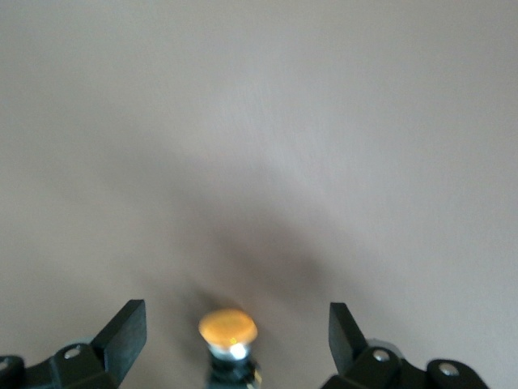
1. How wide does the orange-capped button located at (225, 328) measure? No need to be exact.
Roughly 4cm.
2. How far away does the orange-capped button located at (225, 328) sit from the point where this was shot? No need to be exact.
About 23cm.
